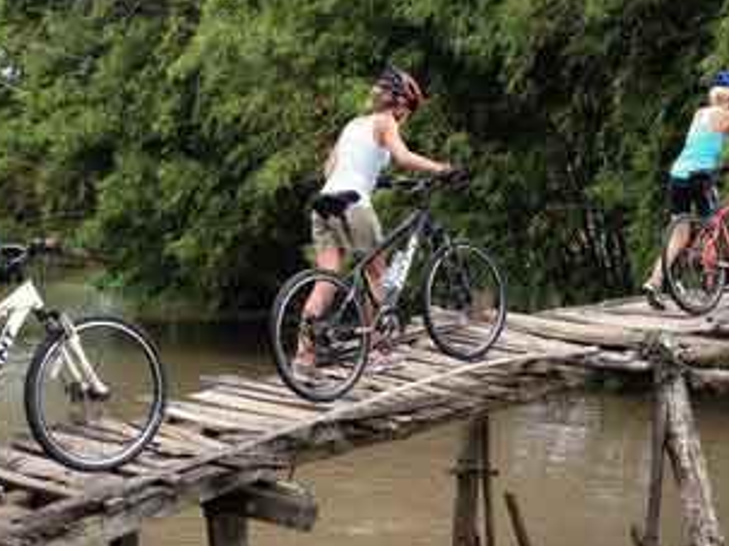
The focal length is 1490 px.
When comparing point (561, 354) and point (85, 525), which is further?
point (561, 354)

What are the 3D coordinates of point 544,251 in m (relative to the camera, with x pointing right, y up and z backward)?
(2.32, 0.28, -19.10)

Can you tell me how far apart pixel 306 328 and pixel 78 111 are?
19.3 m

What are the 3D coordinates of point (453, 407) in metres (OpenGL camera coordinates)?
(0.46, -0.69, -7.61)

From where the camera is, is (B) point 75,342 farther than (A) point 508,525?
No

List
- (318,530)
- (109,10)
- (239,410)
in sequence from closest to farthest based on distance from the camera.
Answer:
(239,410)
(318,530)
(109,10)

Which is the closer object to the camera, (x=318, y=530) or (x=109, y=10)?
(x=318, y=530)

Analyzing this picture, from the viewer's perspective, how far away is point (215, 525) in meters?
6.85

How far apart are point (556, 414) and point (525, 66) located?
4127 mm

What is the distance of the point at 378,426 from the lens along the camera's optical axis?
7276 millimetres

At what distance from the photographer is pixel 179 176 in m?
23.6

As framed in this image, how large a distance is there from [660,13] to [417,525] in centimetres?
692

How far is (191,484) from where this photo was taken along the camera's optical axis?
6.43 m

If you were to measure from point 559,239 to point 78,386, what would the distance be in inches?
504

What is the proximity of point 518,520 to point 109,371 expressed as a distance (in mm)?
2901

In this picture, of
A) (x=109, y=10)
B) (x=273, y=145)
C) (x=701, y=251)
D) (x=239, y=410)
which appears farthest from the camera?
(x=109, y=10)

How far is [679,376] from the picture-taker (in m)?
8.34

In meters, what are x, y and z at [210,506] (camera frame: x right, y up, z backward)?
(-0.69, -1.05, -6.80)

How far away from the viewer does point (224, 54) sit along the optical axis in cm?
2131

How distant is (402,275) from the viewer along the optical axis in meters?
7.66

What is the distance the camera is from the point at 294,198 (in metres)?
22.5

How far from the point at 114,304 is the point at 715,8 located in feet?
62.2

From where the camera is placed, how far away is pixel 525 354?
8.27 m
